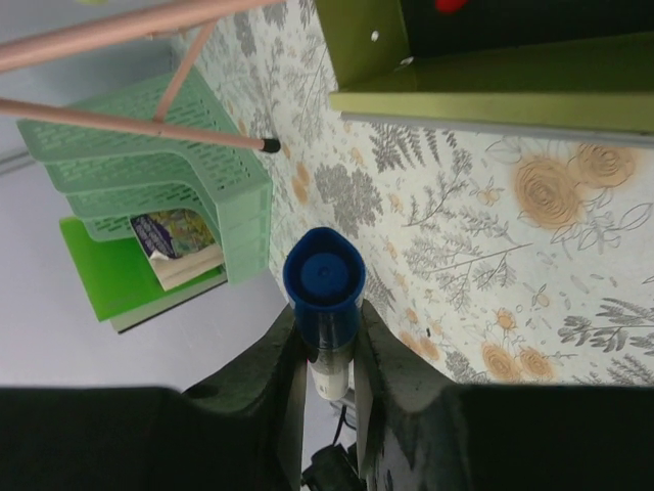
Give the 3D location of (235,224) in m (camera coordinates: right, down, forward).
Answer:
(-0.143, -0.032, 0.695)

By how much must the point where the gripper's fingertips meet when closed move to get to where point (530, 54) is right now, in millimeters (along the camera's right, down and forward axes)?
(89, -104, 45)

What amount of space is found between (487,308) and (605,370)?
92 millimetres

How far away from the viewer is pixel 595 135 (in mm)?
135

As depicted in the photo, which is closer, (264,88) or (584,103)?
(584,103)

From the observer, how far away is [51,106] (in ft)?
1.25

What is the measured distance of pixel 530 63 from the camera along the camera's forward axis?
0.587 feet

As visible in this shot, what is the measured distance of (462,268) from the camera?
13.64 inches

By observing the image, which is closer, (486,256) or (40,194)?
(486,256)

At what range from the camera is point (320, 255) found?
0.09m

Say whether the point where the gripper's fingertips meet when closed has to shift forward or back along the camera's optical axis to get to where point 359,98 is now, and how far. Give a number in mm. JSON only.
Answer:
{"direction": "forward", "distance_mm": 79}

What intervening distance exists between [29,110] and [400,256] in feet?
1.13

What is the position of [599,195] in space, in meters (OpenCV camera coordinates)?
(0.137, -0.025, 0.218)

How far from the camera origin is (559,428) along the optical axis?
0.03 metres

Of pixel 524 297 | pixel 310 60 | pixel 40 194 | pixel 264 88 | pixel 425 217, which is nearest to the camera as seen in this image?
pixel 524 297

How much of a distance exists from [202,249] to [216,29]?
0.35 meters

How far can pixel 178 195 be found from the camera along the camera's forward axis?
0.79 meters

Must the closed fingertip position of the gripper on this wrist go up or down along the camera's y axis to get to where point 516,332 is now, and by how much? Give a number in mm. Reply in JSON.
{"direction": "down", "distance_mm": 45}

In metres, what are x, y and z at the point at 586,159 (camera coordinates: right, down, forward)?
(0.128, -0.043, 0.216)

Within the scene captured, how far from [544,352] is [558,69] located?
8.39 inches

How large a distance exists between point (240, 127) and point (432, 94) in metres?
0.53

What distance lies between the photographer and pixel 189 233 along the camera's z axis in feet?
2.55

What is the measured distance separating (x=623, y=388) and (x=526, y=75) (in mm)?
159

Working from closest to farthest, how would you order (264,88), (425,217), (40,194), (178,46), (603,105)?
(603,105) < (425,217) < (264,88) < (178,46) < (40,194)

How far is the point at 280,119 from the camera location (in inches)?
20.55

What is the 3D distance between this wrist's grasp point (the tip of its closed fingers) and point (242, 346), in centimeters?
88.1

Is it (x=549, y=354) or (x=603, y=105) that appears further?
(x=549, y=354)
